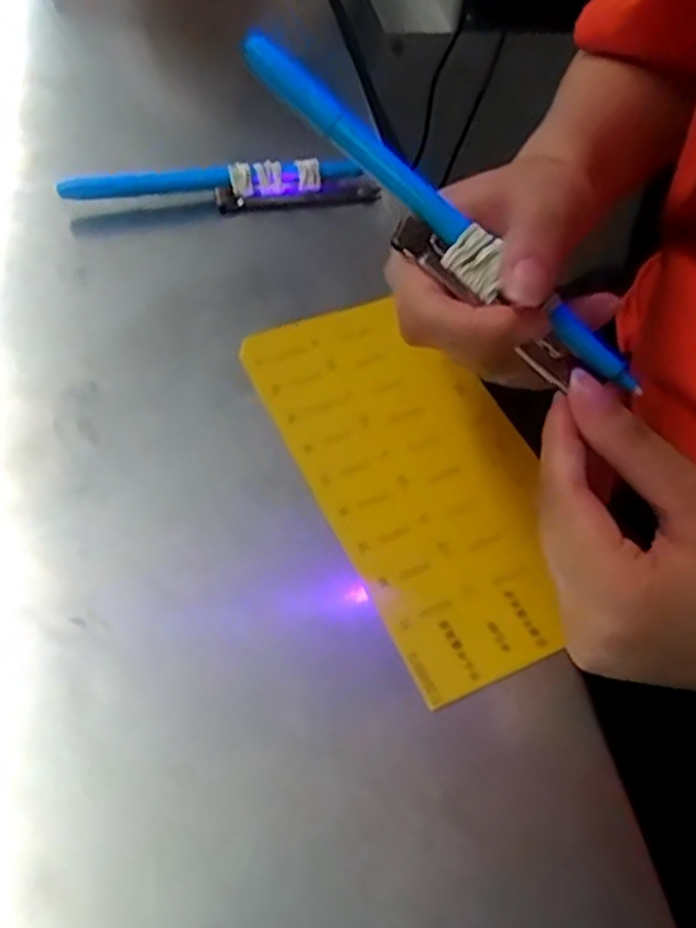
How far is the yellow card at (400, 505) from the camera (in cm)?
32.7
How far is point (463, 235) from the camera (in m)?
0.241
